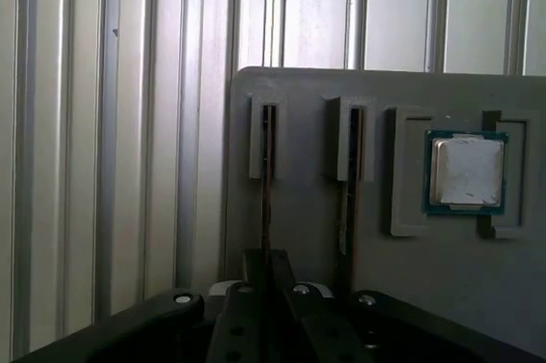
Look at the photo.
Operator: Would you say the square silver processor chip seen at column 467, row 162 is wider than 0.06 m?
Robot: no
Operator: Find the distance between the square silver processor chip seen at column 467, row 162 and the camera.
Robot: Estimated at 16.6 cm.
